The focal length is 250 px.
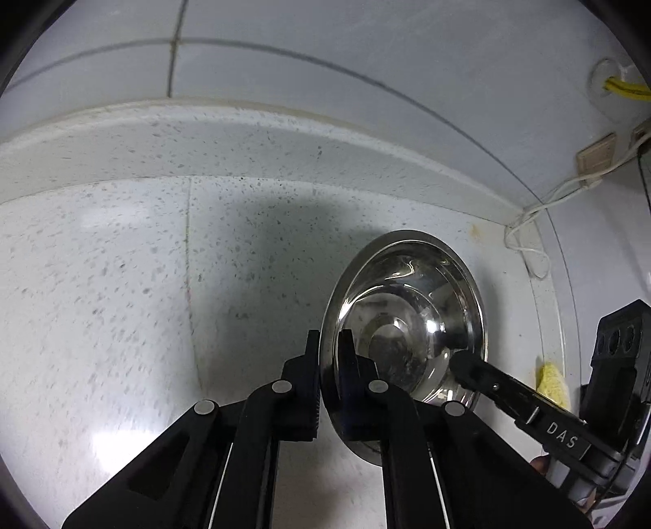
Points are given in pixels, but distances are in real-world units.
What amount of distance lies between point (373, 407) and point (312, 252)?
0.305 ft

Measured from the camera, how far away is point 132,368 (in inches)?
3.17

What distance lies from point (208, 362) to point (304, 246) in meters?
0.080

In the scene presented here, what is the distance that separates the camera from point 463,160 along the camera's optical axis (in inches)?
7.64

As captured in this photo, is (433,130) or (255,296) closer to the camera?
(255,296)

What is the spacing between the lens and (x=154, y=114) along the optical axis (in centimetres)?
8.6

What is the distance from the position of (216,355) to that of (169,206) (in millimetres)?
79

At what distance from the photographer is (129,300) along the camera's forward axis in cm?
8.8

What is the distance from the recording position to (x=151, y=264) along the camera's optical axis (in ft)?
0.320

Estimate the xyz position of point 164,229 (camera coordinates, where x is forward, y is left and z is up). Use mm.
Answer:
(105, 81, 23)

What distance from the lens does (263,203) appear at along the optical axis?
0.136 m

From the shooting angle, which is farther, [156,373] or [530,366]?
[530,366]

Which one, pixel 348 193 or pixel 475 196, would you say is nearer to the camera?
pixel 348 193

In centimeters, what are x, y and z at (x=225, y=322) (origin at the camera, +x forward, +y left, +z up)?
(10.9, 4.7, -2.2)

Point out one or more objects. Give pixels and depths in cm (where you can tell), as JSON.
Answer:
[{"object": "raised back ledge", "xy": [204, 138], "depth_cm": 11.5}, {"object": "speckled counter", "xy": [122, 305], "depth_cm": 8.6}, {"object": "yellow sponge-like scrap", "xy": [551, 381]}]

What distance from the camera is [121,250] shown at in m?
0.091

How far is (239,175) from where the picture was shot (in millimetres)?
133

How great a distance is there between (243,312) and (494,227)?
35.8 centimetres
